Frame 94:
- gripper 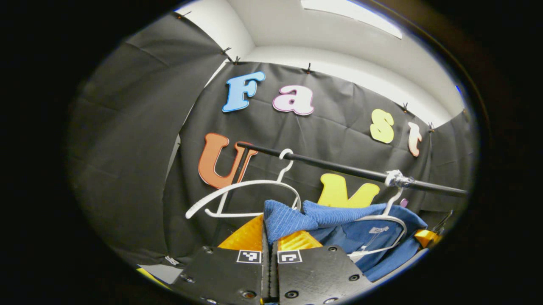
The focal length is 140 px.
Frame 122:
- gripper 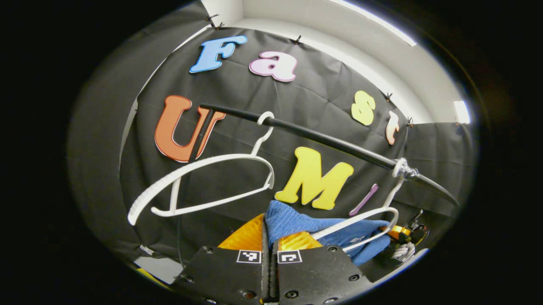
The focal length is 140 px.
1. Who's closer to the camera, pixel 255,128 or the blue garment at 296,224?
The blue garment at 296,224
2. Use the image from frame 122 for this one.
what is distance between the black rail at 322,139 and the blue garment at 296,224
About 12.3 cm
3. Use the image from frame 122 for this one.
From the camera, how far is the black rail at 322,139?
About 17.1 cm
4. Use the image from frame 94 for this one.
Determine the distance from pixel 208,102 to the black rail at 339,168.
About 71.9 cm
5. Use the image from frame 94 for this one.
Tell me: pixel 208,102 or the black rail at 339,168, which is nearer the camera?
The black rail at 339,168
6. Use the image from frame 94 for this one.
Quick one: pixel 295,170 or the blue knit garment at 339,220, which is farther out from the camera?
Pixel 295,170
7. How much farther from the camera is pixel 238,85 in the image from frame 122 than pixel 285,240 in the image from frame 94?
36.4 cm
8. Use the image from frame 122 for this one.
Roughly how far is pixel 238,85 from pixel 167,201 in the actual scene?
About 65.1 cm
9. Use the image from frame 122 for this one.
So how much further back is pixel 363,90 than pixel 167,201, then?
About 11.4 cm
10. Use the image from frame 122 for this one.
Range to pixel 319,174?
About 50.1 cm
